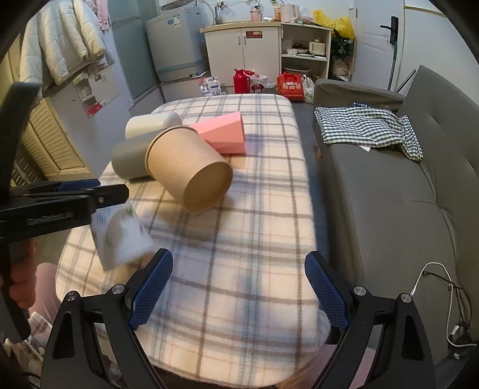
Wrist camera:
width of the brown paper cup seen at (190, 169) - 7.1 centimetres
